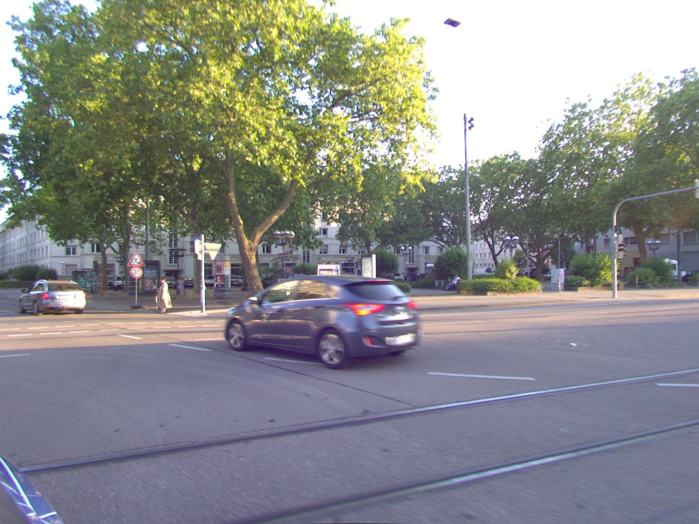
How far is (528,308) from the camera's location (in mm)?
21010

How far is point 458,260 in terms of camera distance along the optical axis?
34.6 meters

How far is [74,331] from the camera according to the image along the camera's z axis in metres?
13.2

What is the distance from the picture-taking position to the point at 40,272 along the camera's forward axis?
67398 mm

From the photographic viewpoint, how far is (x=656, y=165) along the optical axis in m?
37.7

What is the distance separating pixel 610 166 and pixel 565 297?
27419mm

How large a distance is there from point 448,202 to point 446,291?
28.3 meters

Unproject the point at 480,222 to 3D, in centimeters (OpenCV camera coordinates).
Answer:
(2279, -653, 7482)

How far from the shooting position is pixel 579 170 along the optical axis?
51.3 meters

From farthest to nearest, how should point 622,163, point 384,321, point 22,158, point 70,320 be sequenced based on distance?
1. point 622,163
2. point 22,158
3. point 70,320
4. point 384,321

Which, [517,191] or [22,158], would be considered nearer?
[22,158]

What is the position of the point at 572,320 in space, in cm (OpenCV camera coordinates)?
(757, 193, 1459)

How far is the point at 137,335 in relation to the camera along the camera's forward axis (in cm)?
1192

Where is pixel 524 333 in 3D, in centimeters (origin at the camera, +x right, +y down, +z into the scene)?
(445, 177, 1102)

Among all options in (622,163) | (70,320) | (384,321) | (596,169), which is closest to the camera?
(384,321)

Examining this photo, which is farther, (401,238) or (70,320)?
(401,238)

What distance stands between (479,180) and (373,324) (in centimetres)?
6340

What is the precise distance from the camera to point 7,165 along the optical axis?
2763cm

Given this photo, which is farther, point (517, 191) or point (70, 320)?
point (517, 191)

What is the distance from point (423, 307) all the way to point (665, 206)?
40.9 m

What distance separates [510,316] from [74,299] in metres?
17.7

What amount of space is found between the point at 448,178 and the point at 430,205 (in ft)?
23.1

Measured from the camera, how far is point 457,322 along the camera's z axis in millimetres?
6699
